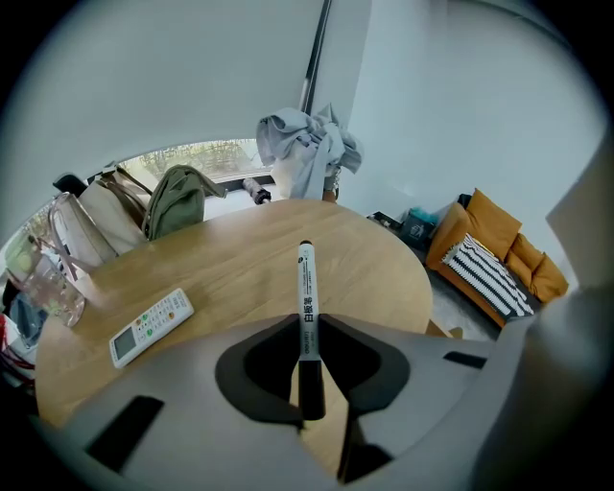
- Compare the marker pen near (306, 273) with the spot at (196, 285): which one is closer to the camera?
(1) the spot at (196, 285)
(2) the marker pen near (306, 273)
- 2
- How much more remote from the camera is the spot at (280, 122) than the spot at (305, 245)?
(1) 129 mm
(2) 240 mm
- 2
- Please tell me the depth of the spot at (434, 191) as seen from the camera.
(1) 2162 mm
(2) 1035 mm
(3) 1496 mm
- 2
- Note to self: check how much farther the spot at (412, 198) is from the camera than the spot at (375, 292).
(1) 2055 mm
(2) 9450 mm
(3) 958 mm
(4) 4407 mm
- 3
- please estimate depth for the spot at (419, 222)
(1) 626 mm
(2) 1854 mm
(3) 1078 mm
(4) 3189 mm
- 3
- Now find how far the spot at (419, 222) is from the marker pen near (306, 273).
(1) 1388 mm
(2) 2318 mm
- 1
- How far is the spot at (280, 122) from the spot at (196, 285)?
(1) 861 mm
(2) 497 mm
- 2
